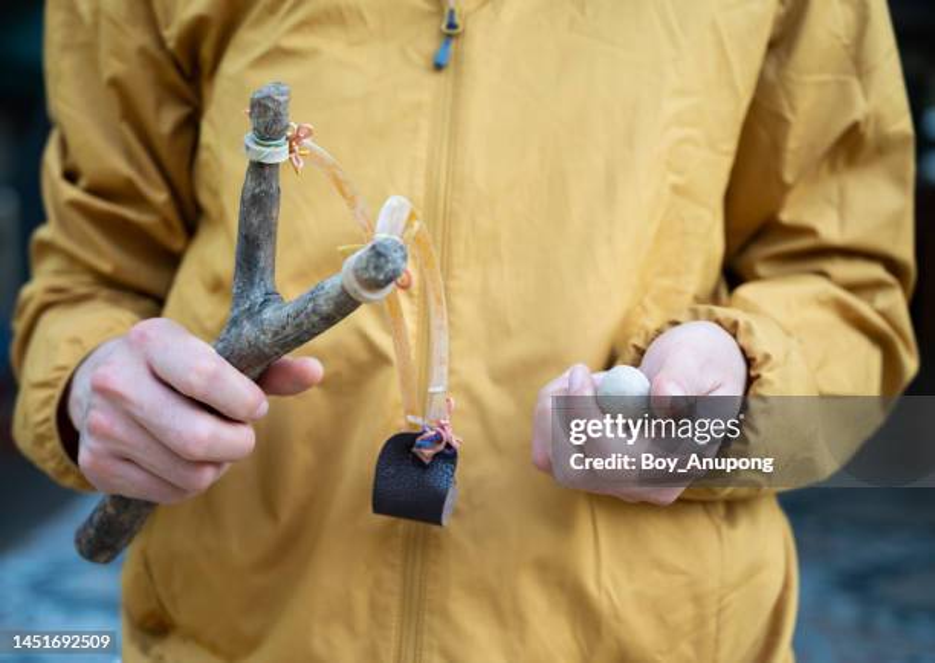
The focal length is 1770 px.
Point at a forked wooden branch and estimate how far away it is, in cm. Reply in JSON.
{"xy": [254, 307], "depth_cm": 95.9}
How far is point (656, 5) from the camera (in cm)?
108.6
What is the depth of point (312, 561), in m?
1.077
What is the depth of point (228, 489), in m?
1.103
